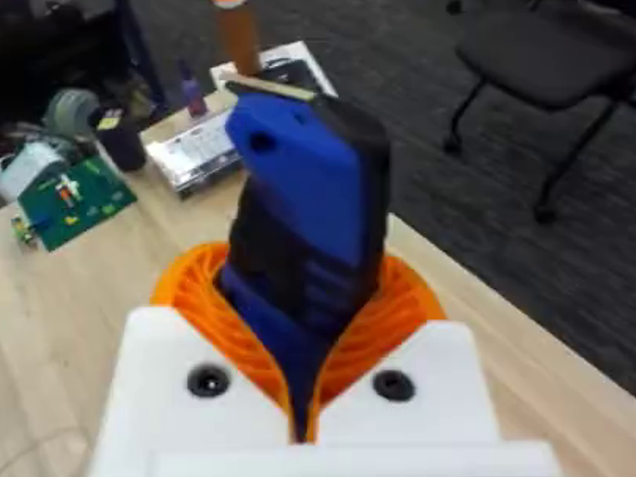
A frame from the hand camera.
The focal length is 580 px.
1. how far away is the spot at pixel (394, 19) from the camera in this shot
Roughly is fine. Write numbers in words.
Three hundred six centimetres.
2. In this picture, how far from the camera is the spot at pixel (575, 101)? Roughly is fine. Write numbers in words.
One hundred seventy centimetres.
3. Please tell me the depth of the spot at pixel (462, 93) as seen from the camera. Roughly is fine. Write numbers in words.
Two hundred fifty-five centimetres.
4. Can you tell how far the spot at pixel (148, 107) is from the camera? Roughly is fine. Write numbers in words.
Two hundred sixty-three centimetres.
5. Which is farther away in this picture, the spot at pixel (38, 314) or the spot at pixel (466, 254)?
The spot at pixel (466, 254).
